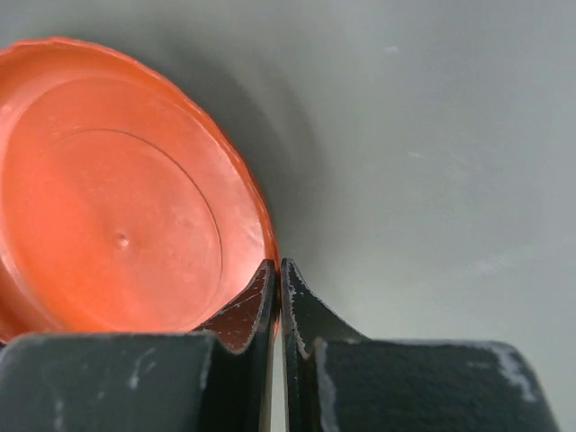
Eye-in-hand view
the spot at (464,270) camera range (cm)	16
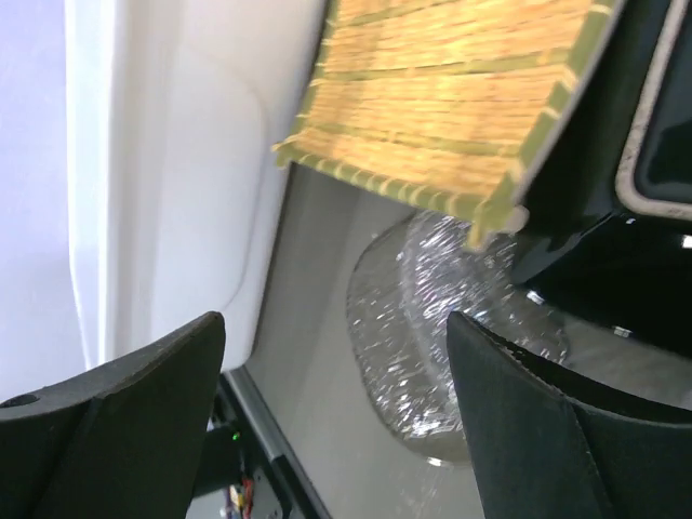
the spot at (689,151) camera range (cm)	11
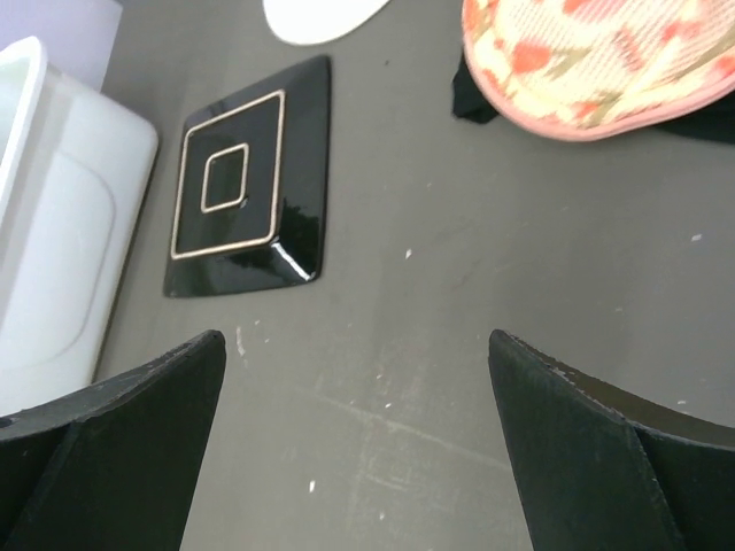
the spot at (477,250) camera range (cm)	30
